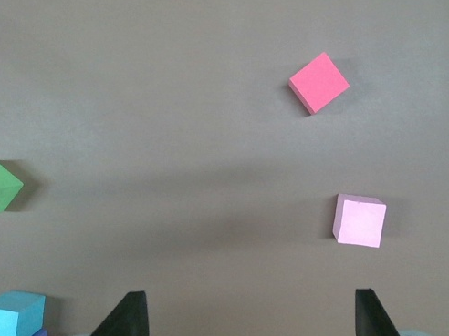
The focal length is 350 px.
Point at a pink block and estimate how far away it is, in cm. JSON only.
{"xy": [319, 82], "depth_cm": 48.1}
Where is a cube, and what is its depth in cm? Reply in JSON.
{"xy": [13, 315], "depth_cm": 52.9}
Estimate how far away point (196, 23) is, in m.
0.539
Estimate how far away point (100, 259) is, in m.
0.578
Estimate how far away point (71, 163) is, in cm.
56.5
